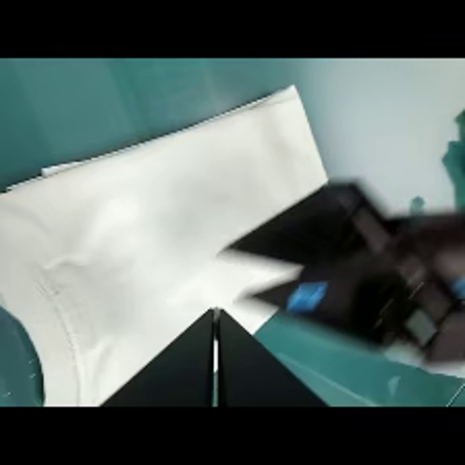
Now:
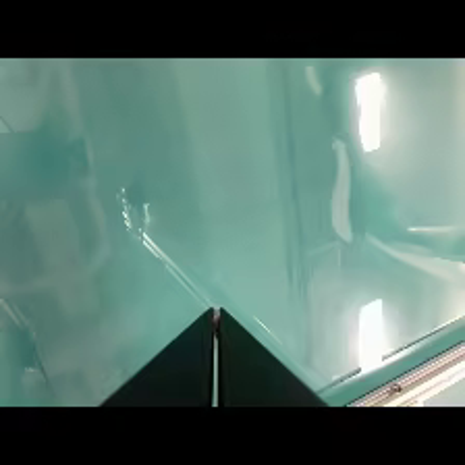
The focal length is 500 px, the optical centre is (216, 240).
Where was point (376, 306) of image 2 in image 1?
out of view
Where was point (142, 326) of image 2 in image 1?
out of view
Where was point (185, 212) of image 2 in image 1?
out of view
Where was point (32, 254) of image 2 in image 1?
out of view
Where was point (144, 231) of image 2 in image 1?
out of view
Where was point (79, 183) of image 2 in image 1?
out of view
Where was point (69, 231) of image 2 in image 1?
out of view
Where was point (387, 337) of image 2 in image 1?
out of view
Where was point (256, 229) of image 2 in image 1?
out of view
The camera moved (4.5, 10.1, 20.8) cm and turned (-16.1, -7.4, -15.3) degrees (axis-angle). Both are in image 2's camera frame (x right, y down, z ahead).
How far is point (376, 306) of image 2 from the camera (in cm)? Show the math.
In image 1: out of view, so can't triangulate
Estimated depth: about 39.9 cm
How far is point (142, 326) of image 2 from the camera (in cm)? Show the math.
In image 1: out of view, so can't triangulate
Estimated depth: about 31.5 cm
